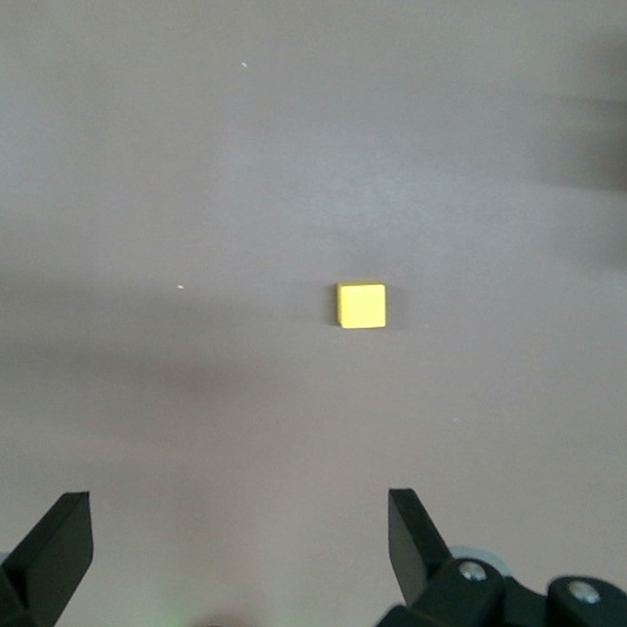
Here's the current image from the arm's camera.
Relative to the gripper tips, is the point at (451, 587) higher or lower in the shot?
lower
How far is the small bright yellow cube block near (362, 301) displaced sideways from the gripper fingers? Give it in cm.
right 11.6 cm
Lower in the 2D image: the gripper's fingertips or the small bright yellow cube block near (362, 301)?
the gripper's fingertips
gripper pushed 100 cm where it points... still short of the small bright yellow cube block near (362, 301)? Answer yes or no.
no
